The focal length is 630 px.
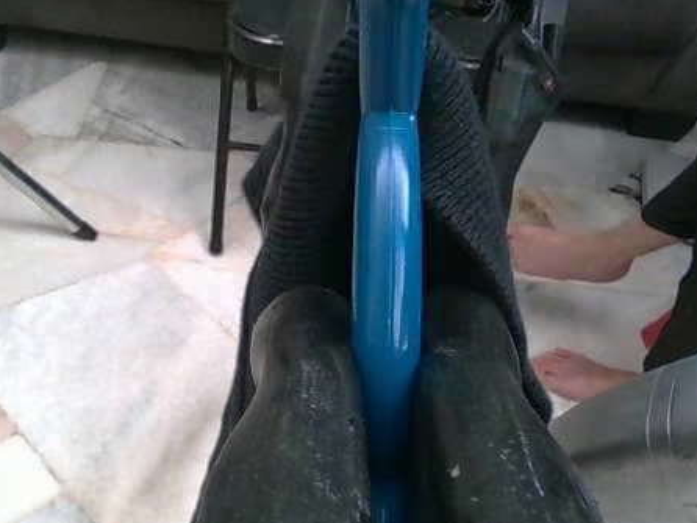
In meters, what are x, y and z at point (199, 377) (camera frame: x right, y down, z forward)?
(-0.220, 0.172, 0.905)

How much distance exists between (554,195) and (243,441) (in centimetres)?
128.1

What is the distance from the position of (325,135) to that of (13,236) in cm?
108.0

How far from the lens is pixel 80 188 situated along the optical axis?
1.118m

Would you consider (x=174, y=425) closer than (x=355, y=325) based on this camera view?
No

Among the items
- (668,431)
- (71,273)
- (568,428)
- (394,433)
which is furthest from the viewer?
(71,273)

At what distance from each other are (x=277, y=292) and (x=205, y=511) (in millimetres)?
53

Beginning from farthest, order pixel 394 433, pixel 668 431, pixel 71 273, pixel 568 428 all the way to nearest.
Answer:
pixel 71 273
pixel 568 428
pixel 668 431
pixel 394 433

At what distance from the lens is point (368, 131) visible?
8.6 cm

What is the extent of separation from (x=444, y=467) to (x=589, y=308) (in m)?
1.149

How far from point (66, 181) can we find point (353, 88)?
1154 millimetres

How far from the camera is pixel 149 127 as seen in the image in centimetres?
125.3

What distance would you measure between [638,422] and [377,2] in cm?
35.1

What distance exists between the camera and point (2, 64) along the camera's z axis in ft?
4.349

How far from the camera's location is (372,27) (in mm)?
81

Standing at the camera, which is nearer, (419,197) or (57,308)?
(419,197)

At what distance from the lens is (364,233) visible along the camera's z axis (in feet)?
0.270

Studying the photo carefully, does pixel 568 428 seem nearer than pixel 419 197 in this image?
No

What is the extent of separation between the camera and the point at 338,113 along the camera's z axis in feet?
0.320

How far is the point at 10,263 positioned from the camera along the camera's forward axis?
3.235 ft

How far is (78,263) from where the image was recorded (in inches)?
39.60

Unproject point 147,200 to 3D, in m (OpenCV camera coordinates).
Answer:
(-0.362, -0.109, 1.121)

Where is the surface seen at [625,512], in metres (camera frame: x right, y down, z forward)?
(0.172, 0.156, 0.383)
